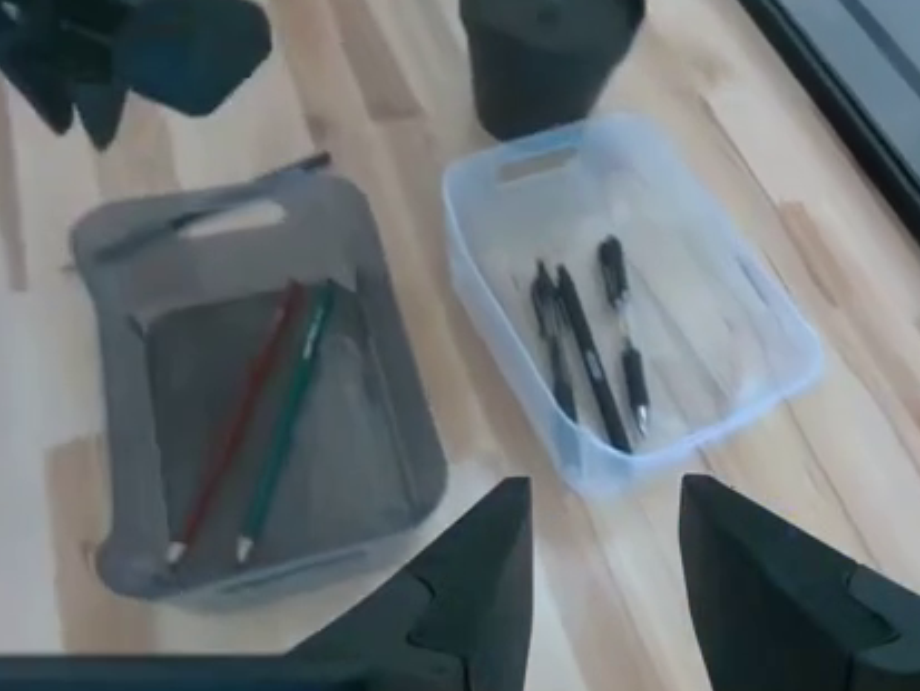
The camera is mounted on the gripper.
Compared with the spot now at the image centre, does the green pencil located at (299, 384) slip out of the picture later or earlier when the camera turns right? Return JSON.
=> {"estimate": "earlier"}
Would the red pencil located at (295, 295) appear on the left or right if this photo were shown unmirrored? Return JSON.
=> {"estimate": "left"}
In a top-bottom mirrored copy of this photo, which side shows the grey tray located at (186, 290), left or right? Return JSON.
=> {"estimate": "left"}
